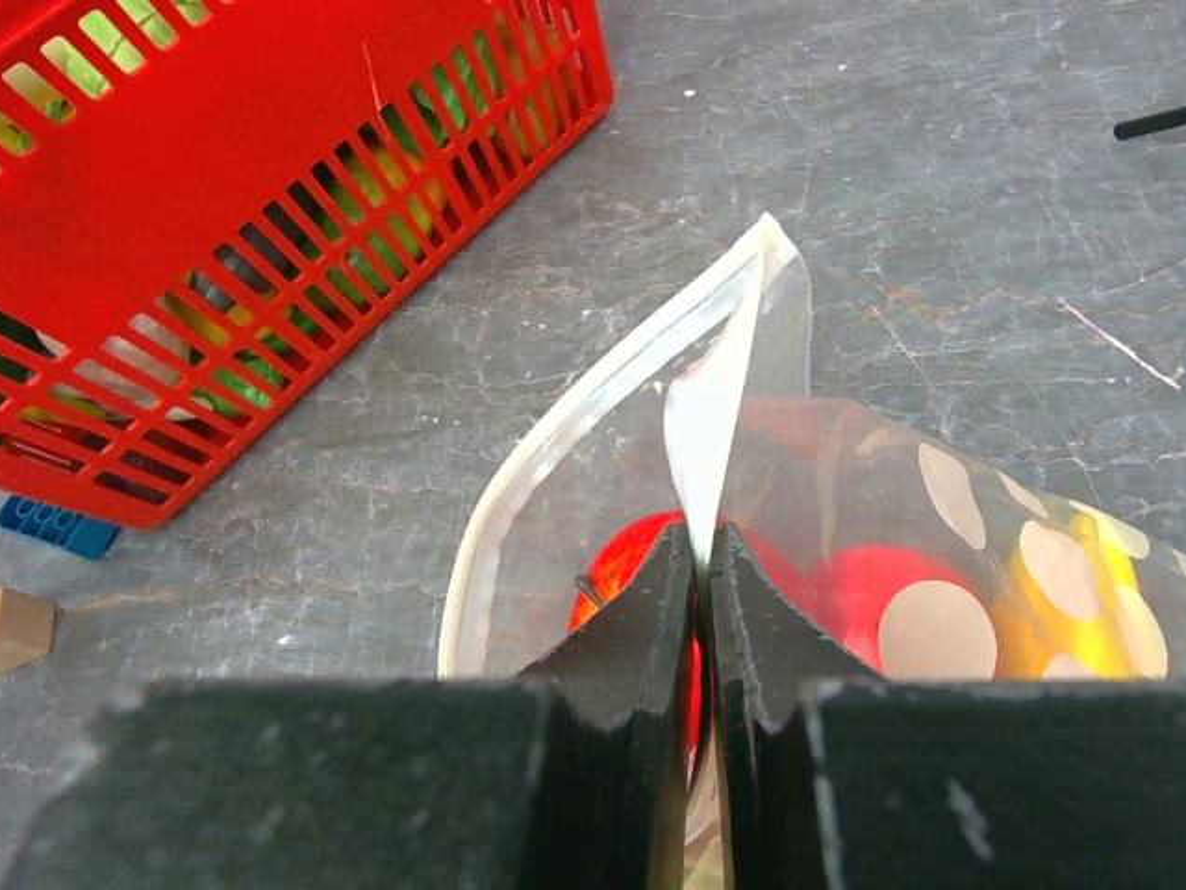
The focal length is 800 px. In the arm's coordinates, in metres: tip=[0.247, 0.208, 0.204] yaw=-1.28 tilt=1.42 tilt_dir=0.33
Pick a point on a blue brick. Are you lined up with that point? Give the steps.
Blue brick: at (76, 533)
Going straight down, the gripper lands at: (701, 537)
Offset right in the image ≈ -0.384 m
Offset up in the image ≈ 0.113 m
Image right, in the arm's axes = (cos(yaw), sin(yaw)) = (cos(-1.28), sin(-1.28)) = (0.287, -0.958)
Image up, in the arm's axes = (-sin(yaw), cos(yaw)) = (0.958, 0.287)
Move = offset right · image right + offset up · image up = -0.384 · (0.287, -0.958) + 0.113 · (0.958, 0.287) = (-0.002, 0.400) m
Target = tip + move = (0.247, 0.208) + (-0.002, 0.400) = (0.245, 0.608) m
Distance to move = √((-0.002)² + 0.400²) = 0.400 m
Lined up (within 0.02 m)? 0.400 ≥ 0.02, so no
